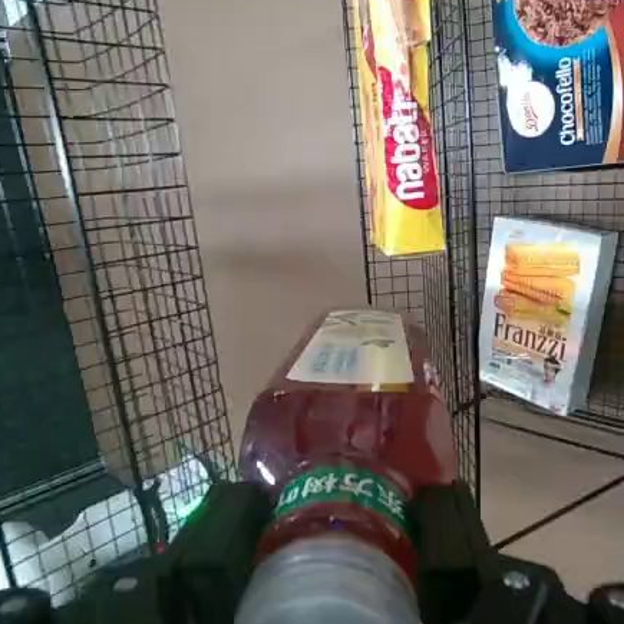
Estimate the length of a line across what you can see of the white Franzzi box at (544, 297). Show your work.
Actual size: about 15.8 cm
Opposite edges: (529, 402), (556, 223)
Size in pixels = sqrt((556 - 529)^2 + (402 - 223)^2) = 181 px
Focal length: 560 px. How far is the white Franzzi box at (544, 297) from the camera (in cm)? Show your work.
Depth = focal length * actual size / size in pixels = 560 * 15.8 / 181 = 48.9 cm
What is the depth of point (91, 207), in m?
1.227
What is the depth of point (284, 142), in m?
0.719
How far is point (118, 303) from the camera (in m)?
1.265
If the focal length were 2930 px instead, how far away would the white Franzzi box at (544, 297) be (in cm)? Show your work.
Depth = focal length * actual size / size in pixels = 2930 * 15.8 / 181 = 255.8 cm
